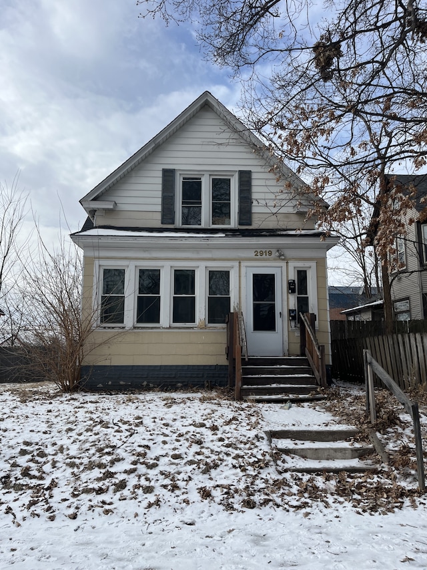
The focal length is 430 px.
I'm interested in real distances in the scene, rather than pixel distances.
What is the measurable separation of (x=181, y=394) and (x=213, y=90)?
8.37 m

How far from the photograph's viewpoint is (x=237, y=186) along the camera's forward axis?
472 inches

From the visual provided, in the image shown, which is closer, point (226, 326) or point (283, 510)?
point (283, 510)

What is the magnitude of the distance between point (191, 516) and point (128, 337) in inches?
267

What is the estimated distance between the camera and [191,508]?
4.56 metres

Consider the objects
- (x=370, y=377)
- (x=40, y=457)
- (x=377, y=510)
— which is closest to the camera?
(x=377, y=510)

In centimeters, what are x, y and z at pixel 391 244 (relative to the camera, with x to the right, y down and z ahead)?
(304, -68, 731)

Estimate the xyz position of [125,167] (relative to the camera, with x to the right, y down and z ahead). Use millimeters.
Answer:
(-2417, -3211, 11703)

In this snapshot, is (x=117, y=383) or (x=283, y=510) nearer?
(x=283, y=510)

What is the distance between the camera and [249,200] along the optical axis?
11.9 metres

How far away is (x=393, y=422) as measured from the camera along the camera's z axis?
655cm

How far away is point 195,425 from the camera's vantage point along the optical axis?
6.64 metres

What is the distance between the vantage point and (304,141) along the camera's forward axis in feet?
25.1

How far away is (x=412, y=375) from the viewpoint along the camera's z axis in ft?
31.2

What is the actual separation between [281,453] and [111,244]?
22.9 feet

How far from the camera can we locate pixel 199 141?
12227 mm

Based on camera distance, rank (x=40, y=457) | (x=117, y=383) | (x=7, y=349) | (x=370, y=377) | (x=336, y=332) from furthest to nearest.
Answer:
(x=336, y=332) > (x=7, y=349) > (x=117, y=383) > (x=370, y=377) > (x=40, y=457)

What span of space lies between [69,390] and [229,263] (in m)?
4.99

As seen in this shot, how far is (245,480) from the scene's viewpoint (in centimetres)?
512

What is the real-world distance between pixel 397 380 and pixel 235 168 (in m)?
6.97

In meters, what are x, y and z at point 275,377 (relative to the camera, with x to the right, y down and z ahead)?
(1.38, 2.03, 9.45)

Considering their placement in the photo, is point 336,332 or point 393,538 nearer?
point 393,538

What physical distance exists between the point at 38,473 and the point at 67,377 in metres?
4.83
